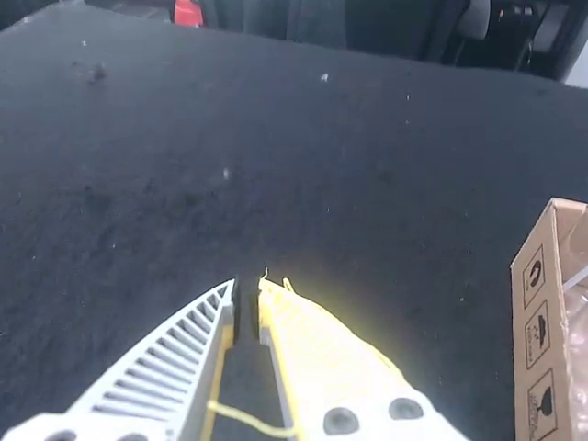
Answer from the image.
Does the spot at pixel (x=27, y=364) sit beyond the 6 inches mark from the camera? yes
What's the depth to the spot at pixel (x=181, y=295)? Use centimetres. The spot at pixel (x=181, y=295) sits about 22.6 centimetres away.
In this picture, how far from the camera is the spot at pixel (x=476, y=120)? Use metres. Looks like 0.328 metres.
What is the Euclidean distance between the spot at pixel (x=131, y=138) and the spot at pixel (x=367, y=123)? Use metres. Looks like 0.183 metres.
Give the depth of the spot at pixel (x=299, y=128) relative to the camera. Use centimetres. Maybe 32.7 centimetres.
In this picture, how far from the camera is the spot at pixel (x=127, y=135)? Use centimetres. Depth: 32.4 centimetres.
